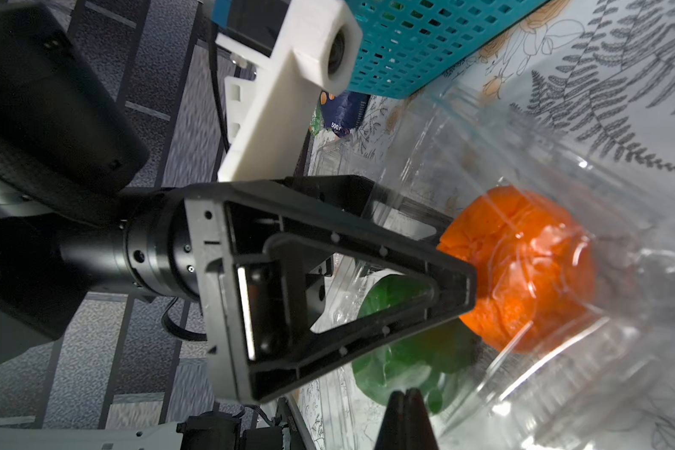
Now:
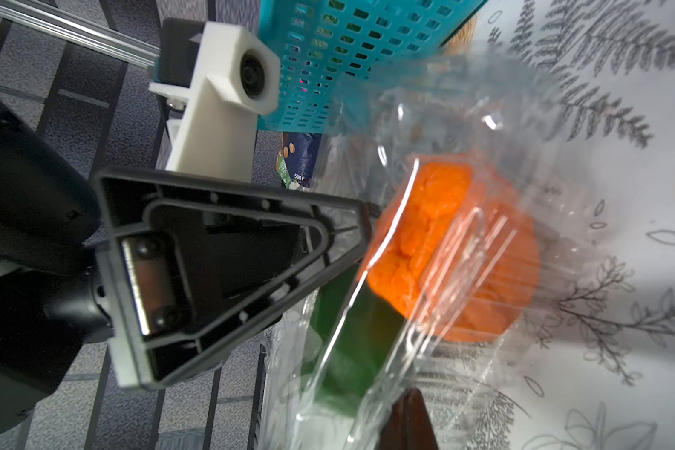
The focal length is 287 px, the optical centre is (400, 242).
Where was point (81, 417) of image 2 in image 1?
[110, 335]
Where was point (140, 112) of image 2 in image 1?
[168, 37]
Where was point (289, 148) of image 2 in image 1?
[328, 94]
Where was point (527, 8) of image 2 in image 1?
out of view
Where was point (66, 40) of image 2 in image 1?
out of view
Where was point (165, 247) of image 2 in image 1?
moved
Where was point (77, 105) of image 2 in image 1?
[104, 22]
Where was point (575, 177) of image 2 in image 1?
out of view
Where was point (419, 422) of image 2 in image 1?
on the gripper
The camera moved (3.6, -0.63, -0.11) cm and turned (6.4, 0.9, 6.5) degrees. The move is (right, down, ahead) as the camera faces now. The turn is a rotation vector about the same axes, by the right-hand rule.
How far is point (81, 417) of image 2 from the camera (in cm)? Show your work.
Same point in image 1: (110, 335)
Lens distortion: small, but non-square pixels can throw off triangulation
Depth by eye ≈ 51.6 cm
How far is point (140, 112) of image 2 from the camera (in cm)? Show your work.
Same point in image 1: (168, 37)
Lens distortion: small, but non-square pixels can throw off triangulation
Depth by eye ≈ 61.6 cm
